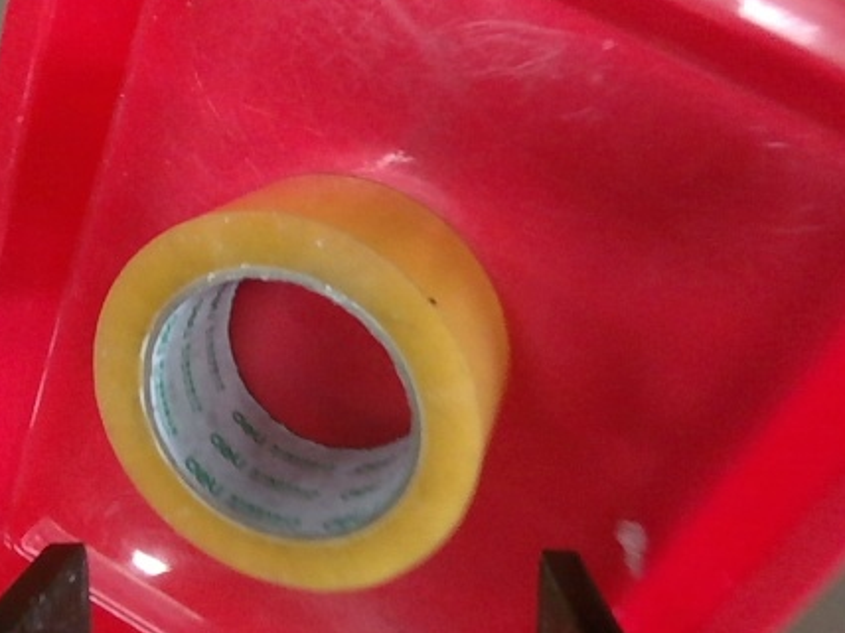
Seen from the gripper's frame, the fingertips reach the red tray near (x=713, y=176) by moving 3.9in right, 3.3in up and 1.6in forward.
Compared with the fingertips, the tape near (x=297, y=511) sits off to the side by 0.4in left.
